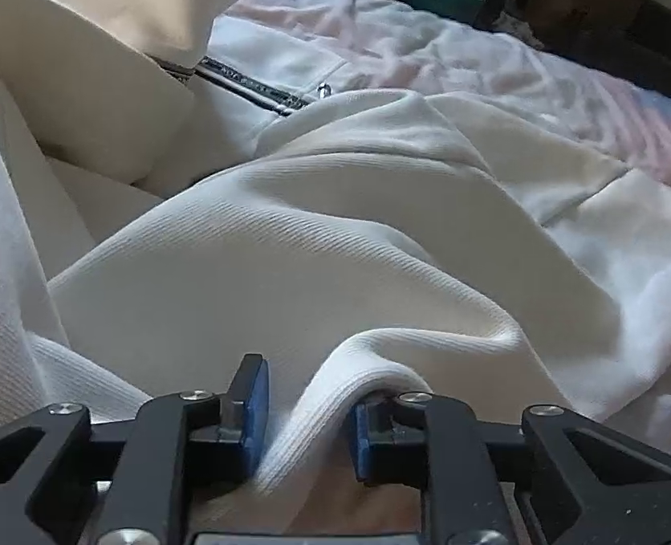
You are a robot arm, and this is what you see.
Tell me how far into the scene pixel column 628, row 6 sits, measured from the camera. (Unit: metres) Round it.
about 1.5 m

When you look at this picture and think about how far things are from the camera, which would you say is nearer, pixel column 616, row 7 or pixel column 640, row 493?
pixel column 640, row 493

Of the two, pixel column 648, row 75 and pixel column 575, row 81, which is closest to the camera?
pixel column 575, row 81

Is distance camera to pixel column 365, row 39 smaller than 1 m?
yes

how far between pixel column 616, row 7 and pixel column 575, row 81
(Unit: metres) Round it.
about 1.2 m

